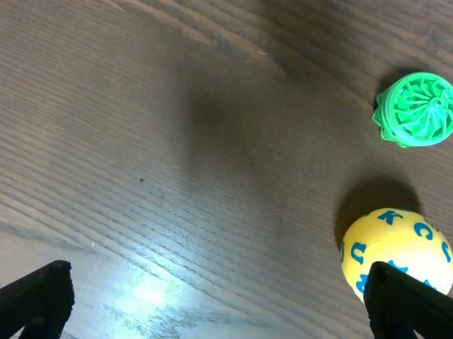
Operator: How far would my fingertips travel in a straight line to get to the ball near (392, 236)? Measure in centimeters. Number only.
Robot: 13.4
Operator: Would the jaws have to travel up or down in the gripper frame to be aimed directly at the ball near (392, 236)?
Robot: down
